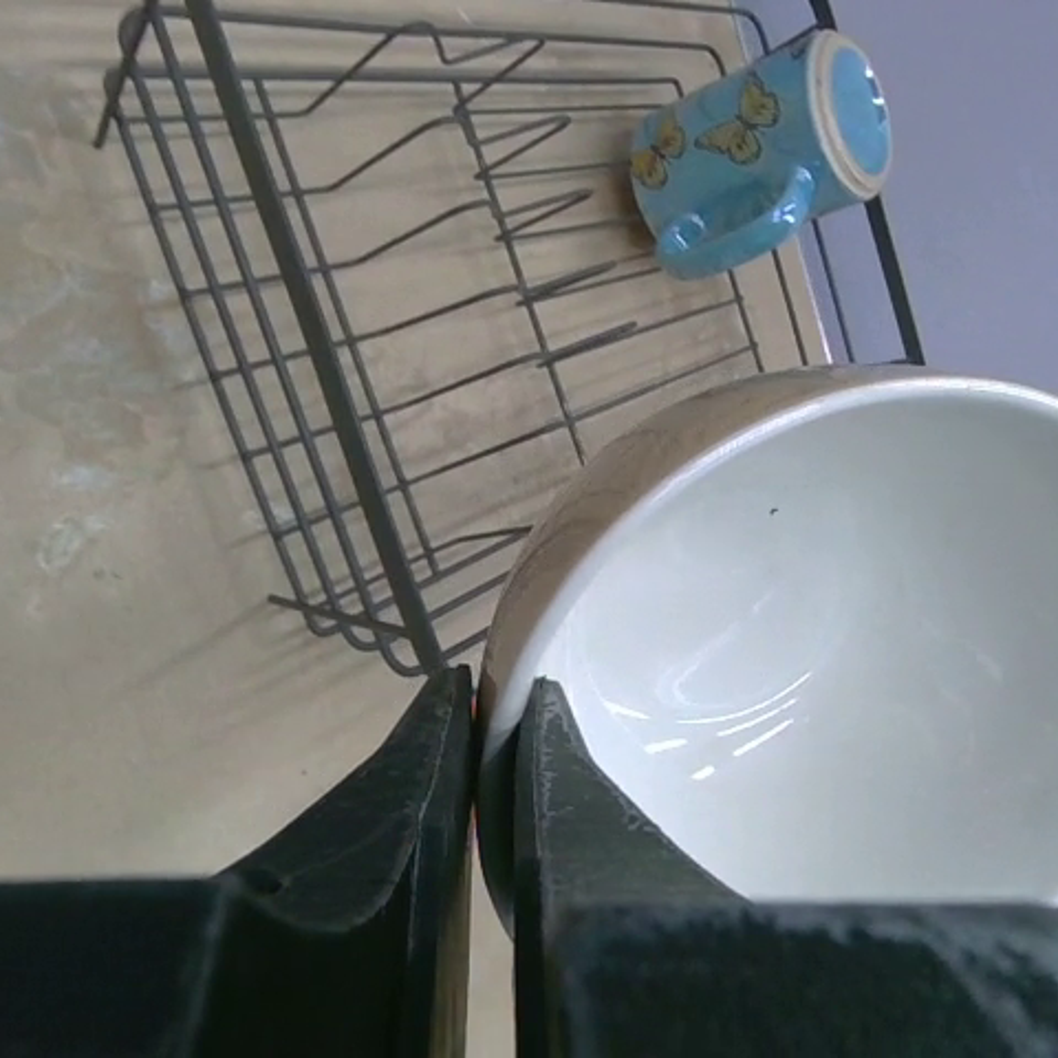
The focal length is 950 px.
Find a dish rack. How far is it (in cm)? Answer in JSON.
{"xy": [444, 325], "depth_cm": 44.1}
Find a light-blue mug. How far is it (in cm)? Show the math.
Position in the image: (761, 153)
Opposite edges: (643, 215), (880, 97)
Size in pixels = √((880 − 643)² + (215 − 97)²) = 265 px
Real size ≈ 13.3 cm
Depth = focal length × real size / size in pixels = 950 × 13.3 / 265 = 47.7 cm
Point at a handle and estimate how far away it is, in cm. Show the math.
Position in the image: (697, 252)
Opposite edges: (661, 262), (811, 197)
Size in pixels = √((811 − 661)² + (262 − 197)²) = 163 px
Real size ≈ 8.5 cm
Depth = focal length × real size / size in pixels = 950 × 8.5 / 163 = 49.5 cm
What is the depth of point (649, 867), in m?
0.077
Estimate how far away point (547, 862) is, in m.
0.077
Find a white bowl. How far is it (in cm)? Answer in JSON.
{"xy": [851, 596], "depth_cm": 17.0}
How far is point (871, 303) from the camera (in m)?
0.752
